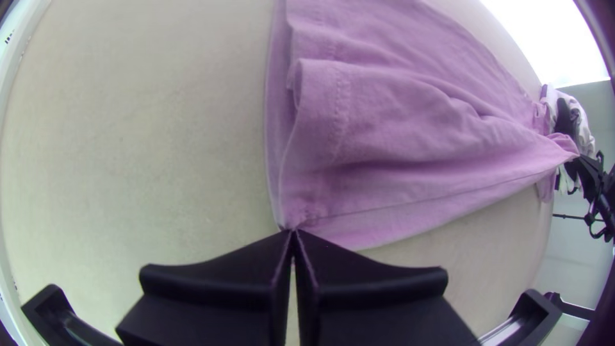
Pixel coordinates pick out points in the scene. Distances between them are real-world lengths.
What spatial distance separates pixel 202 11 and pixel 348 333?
0.165m

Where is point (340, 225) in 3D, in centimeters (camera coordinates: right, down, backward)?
(2.8, 2.7, -12.1)

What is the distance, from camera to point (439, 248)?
0.472ft

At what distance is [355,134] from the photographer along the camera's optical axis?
0.110 meters

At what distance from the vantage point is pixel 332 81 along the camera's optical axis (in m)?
0.102

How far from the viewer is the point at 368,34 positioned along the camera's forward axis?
12.4cm

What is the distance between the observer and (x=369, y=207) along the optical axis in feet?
0.408

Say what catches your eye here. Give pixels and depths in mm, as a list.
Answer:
- shirt (410,127): 120 mm

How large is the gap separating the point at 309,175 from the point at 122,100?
0.116 m

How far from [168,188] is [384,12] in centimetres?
19.8

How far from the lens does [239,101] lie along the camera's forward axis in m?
0.109

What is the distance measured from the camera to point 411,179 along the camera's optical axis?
12.7cm

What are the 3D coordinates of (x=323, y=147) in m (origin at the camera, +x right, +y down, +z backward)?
(0.016, -0.015, -0.108)

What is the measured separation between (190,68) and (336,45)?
8.4 cm

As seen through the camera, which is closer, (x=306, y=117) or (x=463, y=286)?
(x=306, y=117)

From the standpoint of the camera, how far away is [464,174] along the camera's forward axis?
138 mm

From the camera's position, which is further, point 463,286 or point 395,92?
point 463,286

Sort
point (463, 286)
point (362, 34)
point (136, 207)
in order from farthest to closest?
point (463, 286), point (362, 34), point (136, 207)
